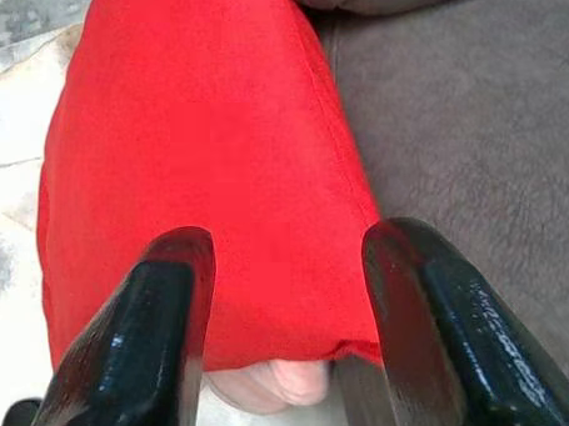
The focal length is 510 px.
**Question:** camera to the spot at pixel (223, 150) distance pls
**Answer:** 27.1cm

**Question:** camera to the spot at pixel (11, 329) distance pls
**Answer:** 68.6cm

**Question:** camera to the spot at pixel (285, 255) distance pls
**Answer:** 24.6cm

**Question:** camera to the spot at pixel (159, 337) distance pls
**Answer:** 6.1cm

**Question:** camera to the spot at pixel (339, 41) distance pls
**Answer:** 32.8cm

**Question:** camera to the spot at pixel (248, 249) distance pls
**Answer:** 25.7cm

